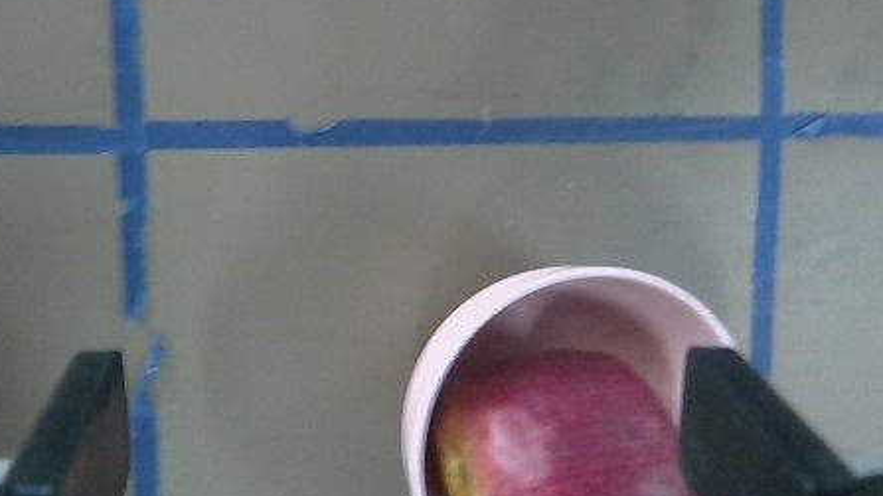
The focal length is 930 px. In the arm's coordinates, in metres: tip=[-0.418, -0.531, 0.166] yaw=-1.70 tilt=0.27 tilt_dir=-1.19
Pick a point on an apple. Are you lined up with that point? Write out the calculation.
Apple: at (558, 441)
Spot straight below the gripper: (266, 233)
Offset right in the image ≈ 0.078 m
Offset up in the image ≈ -0.057 m
Image right, in the arm's axes = (cos(yaw), sin(yaw)) = (cos(-1.70), sin(-1.70)) = (-0.129, -0.992)
Image up, in the arm's axes = (-sin(yaw), cos(yaw)) = (0.992, -0.129)
Move = offset right * image right + offset up * image up = 0.078 * (-0.129, -0.992) + (-0.057) * (0.992, -0.129) = (-0.067, -0.070) m
Target = tip + move = (-0.418, -0.531) + (-0.067, -0.070) = (-0.485, -0.601) m
Distance to move = sqrt((-0.067)^2 + (-0.070)^2) = 0.097 m
Lined up (within 0.02 m)? 0.097 >= 0.02, so no
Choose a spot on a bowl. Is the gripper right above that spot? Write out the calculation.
Bowl: at (637, 317)
Spot straight below the gripper: (266, 233)
Offset right in the image ≈ 0.124 m
Offset up in the image ≈ -0.030 m
Image right, in the arm's axes = (cos(yaw), sin(yaw)) = (cos(-1.70), sin(-1.70)) = (-0.129, -0.992)
Image up, in the arm's axes = (-sin(yaw), cos(yaw)) = (0.992, -0.129)
Move = offset right * image right + offset up * image up = 0.124 * (-0.129, -0.992) + (-0.030) * (0.992, -0.129) = (-0.046, -0.119) m
Target = tip + move = (-0.418, -0.531) + (-0.046, -0.119) = (-0.464, -0.650) m
Distance to move = sqrt((-0.046)^2 + (-0.119)^2) = 0.128 m
Lined up (within 0.02 m)? 0.128 >= 0.02, so no
